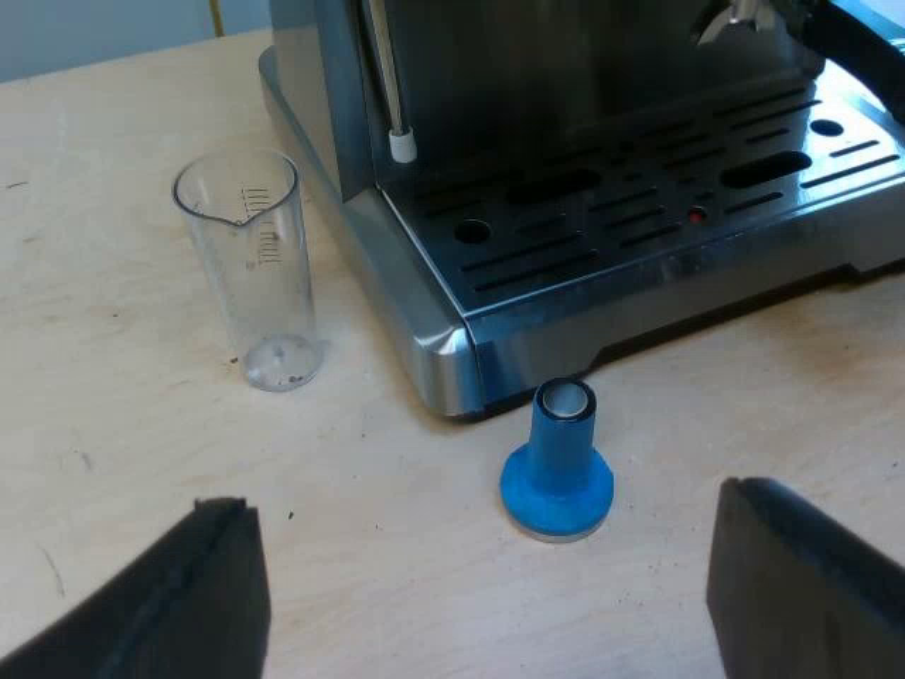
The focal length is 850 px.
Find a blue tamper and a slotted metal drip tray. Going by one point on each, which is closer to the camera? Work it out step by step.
Blue tamper: pixel (557, 480), depth ≈ 35.9 cm
Slotted metal drip tray: pixel (504, 234), depth ≈ 43.0 cm
Depths: 35.9 < 43.0
Closer: blue tamper
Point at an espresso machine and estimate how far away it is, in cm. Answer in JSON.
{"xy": [552, 183], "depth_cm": 46.2}
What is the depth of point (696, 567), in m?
0.366
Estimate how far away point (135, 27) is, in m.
0.940
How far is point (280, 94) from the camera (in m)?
0.538
